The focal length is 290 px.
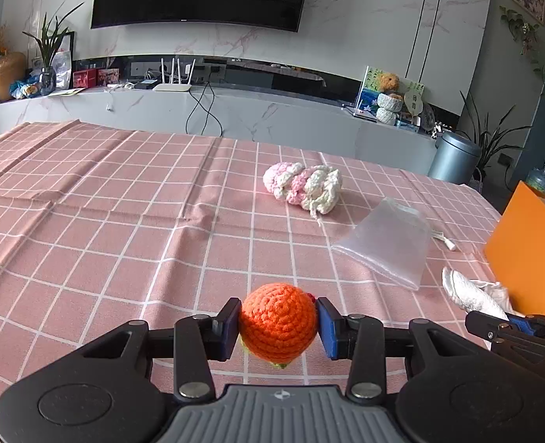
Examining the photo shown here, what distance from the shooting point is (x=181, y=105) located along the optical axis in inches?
53.70

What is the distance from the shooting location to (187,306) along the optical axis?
20.1 centimetres

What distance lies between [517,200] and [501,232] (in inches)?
1.90

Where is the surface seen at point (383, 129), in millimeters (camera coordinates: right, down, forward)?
(588, -497, 1437)

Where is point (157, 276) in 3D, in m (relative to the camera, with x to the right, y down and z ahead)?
(-0.092, 0.043, 0.218)

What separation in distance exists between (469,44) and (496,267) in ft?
6.09

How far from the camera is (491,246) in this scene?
31.5 cm

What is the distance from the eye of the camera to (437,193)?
47.5 centimetres

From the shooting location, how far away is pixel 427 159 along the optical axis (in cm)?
151.5

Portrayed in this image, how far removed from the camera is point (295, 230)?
0.30m

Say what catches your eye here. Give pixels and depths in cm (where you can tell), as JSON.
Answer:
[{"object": "orange box", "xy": [535, 255]}, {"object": "orange crocheted ball", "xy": [278, 322], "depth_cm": 12.0}, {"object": "pink checked tablecloth", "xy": [104, 228], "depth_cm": 25.6}, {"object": "clear drawstring pouch", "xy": [388, 239]}]

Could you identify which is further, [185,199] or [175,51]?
[175,51]

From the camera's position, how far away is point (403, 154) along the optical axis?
1.51m

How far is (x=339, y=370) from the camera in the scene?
0.18 meters

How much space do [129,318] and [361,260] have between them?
0.697 feet

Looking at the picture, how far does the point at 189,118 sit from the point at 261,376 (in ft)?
4.76

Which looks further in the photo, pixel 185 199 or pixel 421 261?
pixel 185 199

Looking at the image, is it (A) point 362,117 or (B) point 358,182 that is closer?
(B) point 358,182
